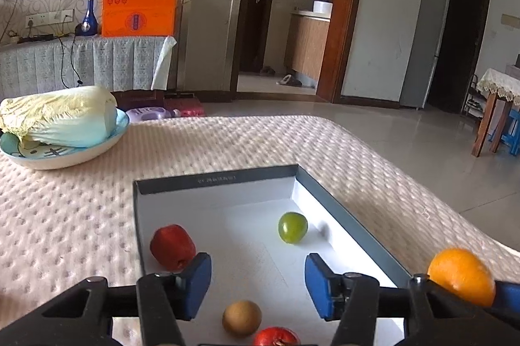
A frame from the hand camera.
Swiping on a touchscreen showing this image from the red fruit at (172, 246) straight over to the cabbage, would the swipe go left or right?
Left

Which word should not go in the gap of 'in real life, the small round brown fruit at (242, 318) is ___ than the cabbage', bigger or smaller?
Bigger

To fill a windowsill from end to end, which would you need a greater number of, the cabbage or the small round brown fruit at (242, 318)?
The small round brown fruit

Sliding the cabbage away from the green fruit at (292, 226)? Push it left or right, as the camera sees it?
Left

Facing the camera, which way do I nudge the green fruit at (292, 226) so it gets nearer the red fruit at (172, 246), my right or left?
Right

